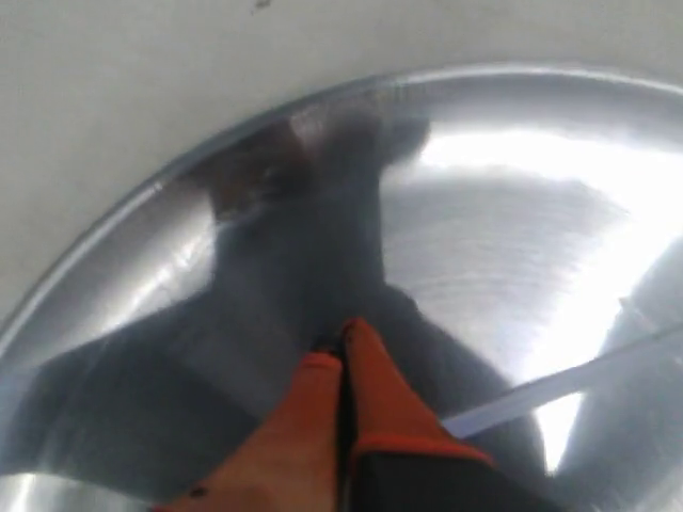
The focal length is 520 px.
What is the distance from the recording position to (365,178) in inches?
5.01

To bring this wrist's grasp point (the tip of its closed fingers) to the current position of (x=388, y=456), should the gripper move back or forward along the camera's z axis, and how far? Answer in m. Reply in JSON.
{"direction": "back", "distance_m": 0.048}

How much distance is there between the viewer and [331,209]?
0.128 m

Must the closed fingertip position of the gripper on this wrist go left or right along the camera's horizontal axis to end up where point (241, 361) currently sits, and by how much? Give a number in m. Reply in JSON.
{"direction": "left", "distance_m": 0.025}

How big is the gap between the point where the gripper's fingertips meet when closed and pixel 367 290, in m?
0.022

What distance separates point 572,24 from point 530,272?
0.220 ft

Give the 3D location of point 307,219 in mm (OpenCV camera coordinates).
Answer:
(-8, -4, 128)

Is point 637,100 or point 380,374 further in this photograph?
point 637,100

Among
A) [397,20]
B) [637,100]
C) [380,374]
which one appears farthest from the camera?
[397,20]

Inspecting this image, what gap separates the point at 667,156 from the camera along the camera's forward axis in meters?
0.122

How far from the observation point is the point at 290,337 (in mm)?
125

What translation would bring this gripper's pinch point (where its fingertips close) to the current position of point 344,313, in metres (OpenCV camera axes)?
(-0.001, -0.015, 0.005)

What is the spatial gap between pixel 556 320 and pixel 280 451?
0.079 metres

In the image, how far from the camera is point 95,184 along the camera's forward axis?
0.466ft

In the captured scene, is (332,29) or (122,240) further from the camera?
(332,29)

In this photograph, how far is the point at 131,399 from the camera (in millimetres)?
124

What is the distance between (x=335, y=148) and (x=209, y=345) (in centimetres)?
5.6

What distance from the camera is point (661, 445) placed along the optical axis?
4.66 inches

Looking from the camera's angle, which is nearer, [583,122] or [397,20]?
[583,122]

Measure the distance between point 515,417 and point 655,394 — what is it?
1.25 inches

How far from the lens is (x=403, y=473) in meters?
0.067

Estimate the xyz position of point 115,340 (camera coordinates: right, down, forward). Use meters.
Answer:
(-0.053, 0.025, 0.125)

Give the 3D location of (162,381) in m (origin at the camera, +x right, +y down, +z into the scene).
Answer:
(-0.041, 0.034, 0.124)

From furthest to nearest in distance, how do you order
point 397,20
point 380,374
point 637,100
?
point 397,20 → point 637,100 → point 380,374

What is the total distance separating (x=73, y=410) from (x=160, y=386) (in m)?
0.021

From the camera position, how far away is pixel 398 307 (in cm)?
12.5
